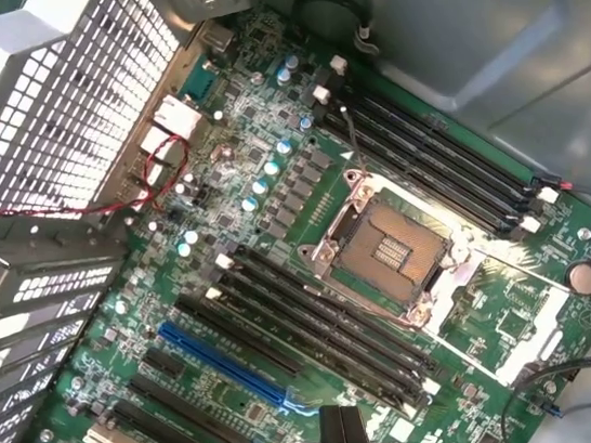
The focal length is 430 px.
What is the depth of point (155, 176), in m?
0.256
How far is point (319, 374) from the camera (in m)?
0.277
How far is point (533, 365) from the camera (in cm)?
25.9
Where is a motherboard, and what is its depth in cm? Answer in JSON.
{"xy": [344, 251], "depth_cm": 27.0}
